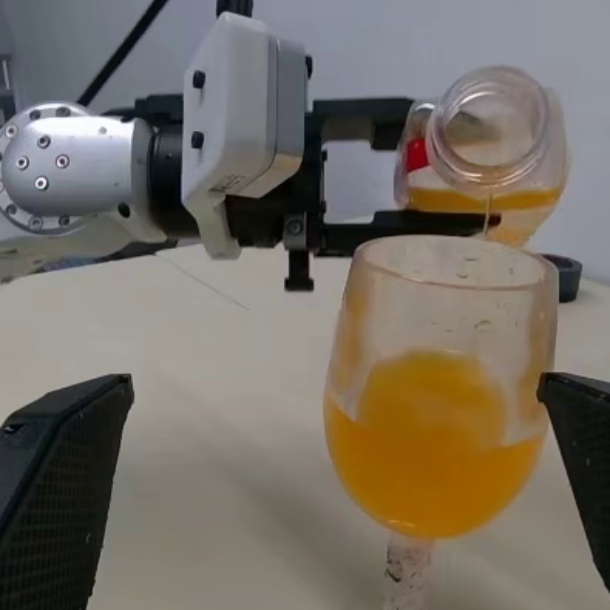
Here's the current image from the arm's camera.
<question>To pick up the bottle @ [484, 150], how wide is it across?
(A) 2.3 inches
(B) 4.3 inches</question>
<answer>A</answer>
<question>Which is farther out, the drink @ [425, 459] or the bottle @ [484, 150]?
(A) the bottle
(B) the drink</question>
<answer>A</answer>
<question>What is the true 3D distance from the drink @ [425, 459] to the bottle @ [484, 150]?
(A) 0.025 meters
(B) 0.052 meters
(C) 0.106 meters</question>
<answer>C</answer>
